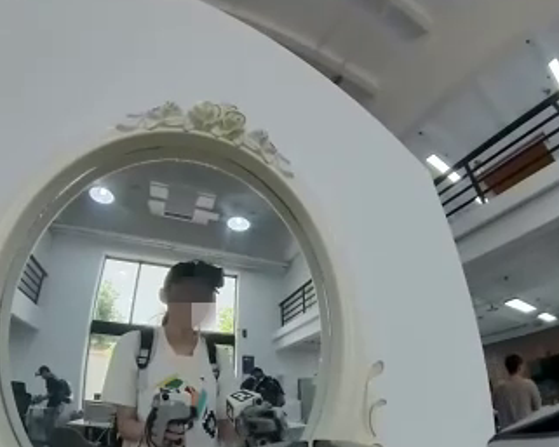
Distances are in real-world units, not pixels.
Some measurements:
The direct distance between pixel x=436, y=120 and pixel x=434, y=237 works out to 428 cm.
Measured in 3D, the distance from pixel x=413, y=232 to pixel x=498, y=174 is 316 cm.
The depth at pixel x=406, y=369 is 38 cm.
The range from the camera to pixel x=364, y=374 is 32 cm.
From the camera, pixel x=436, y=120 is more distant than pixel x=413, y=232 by 336 cm.
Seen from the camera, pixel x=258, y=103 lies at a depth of 62 cm.
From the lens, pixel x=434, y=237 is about 79 cm away.
